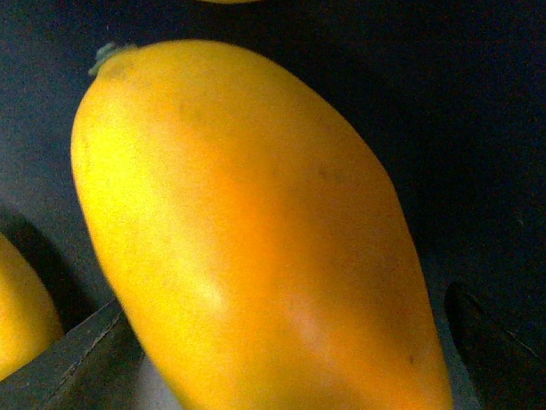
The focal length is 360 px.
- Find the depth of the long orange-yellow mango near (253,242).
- I'd say 5.7 cm.
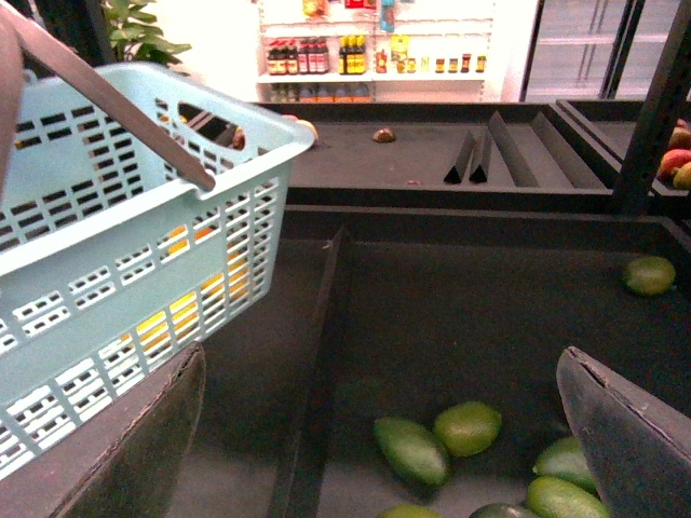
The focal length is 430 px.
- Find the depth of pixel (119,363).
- I'd say 31.2 cm.
